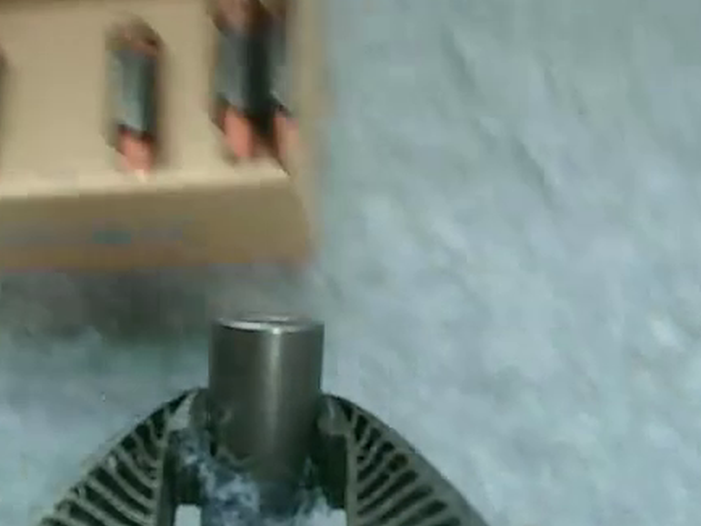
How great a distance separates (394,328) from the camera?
225 mm

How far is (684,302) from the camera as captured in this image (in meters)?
0.22

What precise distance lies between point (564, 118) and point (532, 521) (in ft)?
0.42

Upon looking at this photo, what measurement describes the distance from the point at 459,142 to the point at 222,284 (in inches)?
3.67

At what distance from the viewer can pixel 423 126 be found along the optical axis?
255 mm

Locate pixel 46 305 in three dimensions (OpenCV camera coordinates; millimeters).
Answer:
(-105, 15, 245)

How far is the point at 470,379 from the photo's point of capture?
8.44 inches

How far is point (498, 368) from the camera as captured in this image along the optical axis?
21.5cm

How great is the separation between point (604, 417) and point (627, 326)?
0.03 meters

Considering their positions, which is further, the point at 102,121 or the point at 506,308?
the point at 102,121

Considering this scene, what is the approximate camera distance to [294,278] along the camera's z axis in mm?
236

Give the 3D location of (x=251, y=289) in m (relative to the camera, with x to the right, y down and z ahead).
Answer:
(-0.033, 0.009, 0.237)

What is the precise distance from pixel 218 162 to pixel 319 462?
6.59 inches

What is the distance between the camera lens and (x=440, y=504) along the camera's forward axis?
0.10 meters

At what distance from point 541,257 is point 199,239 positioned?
4.19 inches

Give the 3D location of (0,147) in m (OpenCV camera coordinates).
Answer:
(-0.135, -0.045, 0.274)

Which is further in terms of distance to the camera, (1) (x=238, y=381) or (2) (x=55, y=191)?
(2) (x=55, y=191)

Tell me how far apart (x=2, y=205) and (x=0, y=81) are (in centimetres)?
10.7

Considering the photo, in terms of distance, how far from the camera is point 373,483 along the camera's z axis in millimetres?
101

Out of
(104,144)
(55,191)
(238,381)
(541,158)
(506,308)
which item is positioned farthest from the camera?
(104,144)

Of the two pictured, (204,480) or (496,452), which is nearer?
(204,480)

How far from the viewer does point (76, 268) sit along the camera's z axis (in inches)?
9.78

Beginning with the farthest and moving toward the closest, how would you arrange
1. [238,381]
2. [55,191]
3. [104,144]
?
1. [104,144]
2. [55,191]
3. [238,381]
